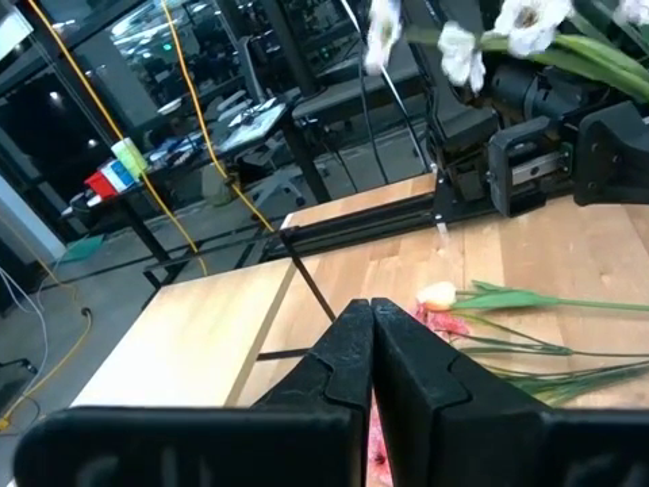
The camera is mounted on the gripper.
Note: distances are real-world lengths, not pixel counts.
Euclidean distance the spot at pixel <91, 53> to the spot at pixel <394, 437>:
4.09 meters
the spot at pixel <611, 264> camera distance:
0.45 meters
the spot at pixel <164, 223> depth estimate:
3.75 meters
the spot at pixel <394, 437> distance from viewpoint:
0.08 meters
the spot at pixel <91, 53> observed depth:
3.40 meters
